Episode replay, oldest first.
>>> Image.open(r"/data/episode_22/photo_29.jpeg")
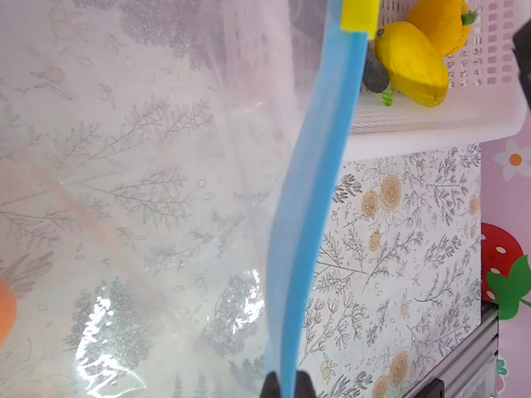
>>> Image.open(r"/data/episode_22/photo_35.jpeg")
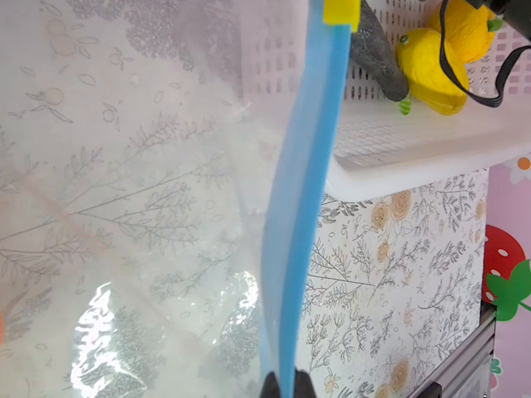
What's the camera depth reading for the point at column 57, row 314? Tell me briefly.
Looks like 213 millimetres.
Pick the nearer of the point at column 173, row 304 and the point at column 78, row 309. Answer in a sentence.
The point at column 78, row 309 is closest.
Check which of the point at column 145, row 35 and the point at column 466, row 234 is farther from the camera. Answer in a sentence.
The point at column 466, row 234 is the more distant one.
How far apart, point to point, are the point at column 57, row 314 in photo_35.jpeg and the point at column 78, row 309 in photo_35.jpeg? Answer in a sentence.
It comes to 10 millimetres.
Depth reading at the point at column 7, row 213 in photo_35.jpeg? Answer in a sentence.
It's roughly 191 millimetres from the lens.
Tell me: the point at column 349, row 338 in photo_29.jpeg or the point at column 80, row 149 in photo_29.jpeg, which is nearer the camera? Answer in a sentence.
That would be the point at column 80, row 149 in photo_29.jpeg.
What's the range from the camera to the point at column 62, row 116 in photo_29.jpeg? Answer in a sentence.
That's 220 millimetres.
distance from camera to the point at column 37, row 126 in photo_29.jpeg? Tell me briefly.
Estimated at 213 millimetres.
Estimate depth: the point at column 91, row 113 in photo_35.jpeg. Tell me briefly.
Roughly 206 millimetres from the viewpoint.
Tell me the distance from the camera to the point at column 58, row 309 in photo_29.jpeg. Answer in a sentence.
It's about 231 millimetres away.
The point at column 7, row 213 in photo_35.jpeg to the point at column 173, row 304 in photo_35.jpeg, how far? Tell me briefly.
approx 107 millimetres
